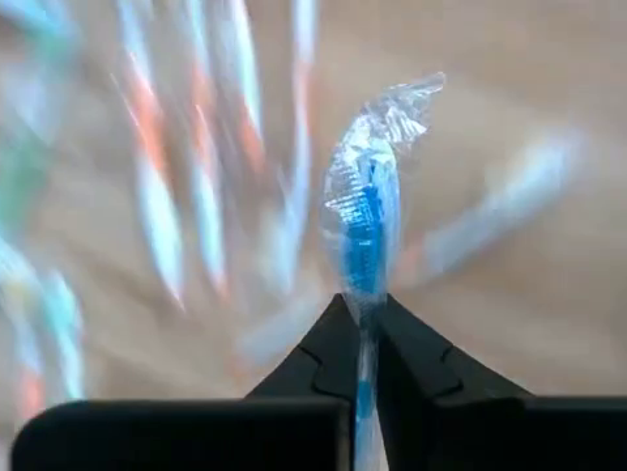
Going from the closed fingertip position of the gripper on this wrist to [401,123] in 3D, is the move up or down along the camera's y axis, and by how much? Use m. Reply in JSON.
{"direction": "up", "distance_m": 0.072}

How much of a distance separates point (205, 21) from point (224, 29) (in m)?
0.01

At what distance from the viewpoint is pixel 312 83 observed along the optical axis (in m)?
0.21

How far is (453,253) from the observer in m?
0.20

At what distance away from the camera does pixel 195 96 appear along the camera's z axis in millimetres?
224

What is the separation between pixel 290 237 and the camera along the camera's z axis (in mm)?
217

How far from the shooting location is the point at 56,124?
0.24m

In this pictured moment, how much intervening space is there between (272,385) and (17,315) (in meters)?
0.26

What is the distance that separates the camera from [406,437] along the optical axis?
2.70 inches

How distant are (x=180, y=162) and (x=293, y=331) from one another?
0.354 ft

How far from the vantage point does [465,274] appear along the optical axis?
0.20 m

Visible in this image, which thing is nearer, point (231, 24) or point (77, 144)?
point (231, 24)

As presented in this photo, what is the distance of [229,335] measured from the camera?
0.23 metres

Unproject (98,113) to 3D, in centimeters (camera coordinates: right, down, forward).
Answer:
(-12.0, -6.8, 23.7)

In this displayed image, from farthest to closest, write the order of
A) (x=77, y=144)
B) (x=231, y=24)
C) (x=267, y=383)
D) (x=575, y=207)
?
1. (x=77, y=144)
2. (x=231, y=24)
3. (x=575, y=207)
4. (x=267, y=383)

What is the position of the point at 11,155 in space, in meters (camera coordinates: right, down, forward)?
(-0.179, -0.048, 0.252)

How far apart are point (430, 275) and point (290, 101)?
11.1 centimetres

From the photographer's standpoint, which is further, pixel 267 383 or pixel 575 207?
pixel 575 207

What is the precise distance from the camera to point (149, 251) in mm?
236

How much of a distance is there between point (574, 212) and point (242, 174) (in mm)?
160

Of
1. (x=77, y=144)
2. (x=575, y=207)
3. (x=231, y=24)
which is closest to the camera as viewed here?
(x=575, y=207)

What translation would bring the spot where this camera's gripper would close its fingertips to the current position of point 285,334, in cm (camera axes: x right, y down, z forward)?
(-2.8, 3.3, 11.2)

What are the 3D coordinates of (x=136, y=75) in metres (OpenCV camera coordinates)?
(-0.096, -0.087, 0.231)

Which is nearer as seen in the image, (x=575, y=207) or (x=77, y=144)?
(x=575, y=207)

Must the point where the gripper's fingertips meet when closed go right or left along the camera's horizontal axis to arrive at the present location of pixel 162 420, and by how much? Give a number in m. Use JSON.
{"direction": "left", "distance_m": 0.026}

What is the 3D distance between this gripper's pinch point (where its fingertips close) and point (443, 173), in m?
0.11

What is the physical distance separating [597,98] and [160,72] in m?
0.21
